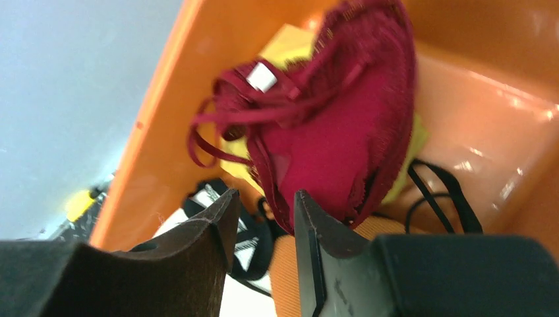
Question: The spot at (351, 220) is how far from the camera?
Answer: 15.9 centimeters

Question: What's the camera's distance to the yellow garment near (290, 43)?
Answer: 24.4 centimeters

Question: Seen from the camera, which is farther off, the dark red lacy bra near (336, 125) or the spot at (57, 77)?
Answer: the spot at (57, 77)

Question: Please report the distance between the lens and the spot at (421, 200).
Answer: 19.5 centimeters

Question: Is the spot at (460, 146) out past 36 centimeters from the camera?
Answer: nope

